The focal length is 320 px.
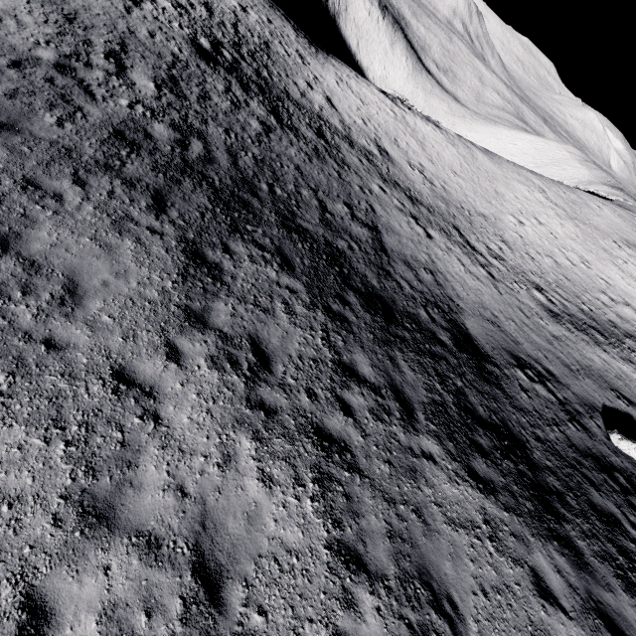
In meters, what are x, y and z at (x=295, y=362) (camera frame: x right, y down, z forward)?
(-0.56, 1.11, 8.02)

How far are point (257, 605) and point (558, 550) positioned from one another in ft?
23.1

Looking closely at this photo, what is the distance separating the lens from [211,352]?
7.17 m

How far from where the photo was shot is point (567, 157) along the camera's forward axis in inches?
3125

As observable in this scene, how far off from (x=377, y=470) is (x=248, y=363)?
3.70m

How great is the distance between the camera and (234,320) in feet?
26.4

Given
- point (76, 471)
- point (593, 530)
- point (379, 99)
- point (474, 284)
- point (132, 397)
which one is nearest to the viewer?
point (76, 471)

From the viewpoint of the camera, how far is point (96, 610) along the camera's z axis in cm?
399

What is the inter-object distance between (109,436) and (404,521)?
5702 millimetres

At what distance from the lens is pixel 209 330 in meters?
7.54

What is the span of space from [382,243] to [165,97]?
11.6m

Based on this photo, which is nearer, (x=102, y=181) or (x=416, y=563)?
(x=416, y=563)

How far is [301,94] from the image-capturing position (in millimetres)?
24047

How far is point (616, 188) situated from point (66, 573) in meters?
96.3

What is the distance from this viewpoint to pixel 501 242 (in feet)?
82.4

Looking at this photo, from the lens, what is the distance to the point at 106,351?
6.13 meters

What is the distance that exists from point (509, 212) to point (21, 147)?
34120 millimetres

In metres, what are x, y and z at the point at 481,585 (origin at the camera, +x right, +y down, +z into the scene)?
(3.12, 5.11, 6.07)

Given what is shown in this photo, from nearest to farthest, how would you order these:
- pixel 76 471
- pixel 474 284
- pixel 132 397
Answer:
pixel 76 471 → pixel 132 397 → pixel 474 284

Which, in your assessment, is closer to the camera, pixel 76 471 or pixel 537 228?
pixel 76 471

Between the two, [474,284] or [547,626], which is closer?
[547,626]

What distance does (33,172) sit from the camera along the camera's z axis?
315 inches

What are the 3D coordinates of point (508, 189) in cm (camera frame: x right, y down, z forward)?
(1975, -1335, 3300)
